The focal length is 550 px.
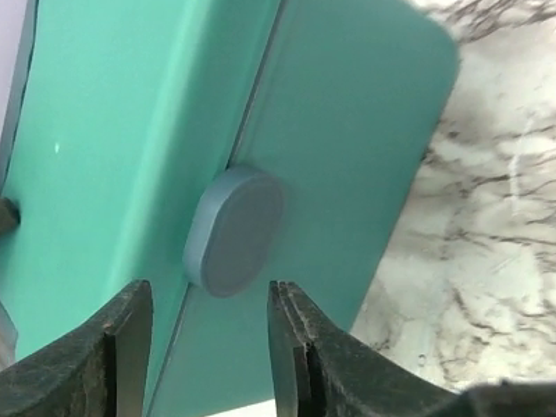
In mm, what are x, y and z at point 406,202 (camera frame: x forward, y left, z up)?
(283, -65, 3)

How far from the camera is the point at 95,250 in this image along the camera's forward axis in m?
0.19

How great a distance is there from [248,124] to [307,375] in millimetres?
115

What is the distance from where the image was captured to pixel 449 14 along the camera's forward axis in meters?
0.28

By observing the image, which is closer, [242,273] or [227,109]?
[227,109]

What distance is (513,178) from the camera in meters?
0.25

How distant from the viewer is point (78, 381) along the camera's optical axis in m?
0.08

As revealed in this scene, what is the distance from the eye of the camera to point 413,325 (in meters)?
0.28

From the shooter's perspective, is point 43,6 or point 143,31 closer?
point 143,31

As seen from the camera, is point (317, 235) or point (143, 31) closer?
point (143, 31)

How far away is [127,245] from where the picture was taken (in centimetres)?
18.0

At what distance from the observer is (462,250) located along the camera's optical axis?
261mm

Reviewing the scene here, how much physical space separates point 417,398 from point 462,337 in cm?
20.0

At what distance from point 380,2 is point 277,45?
0.06m

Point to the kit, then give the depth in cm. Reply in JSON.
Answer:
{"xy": [150, 96], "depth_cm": 17.6}

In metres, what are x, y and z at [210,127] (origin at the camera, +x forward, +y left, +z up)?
(0.178, 0.022, 0.026)

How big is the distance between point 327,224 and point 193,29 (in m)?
0.11

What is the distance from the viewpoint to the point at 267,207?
198 mm
